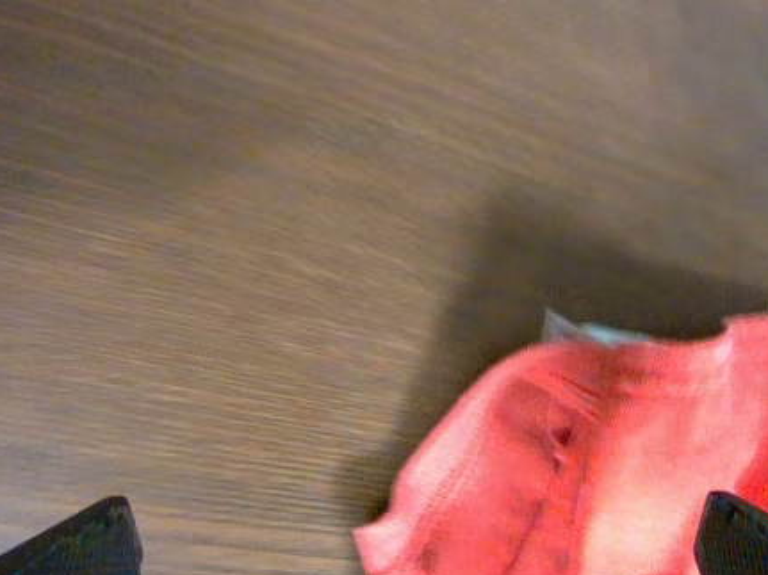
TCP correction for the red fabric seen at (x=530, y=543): Right by 4 centimetres, down by 8 centimetres.
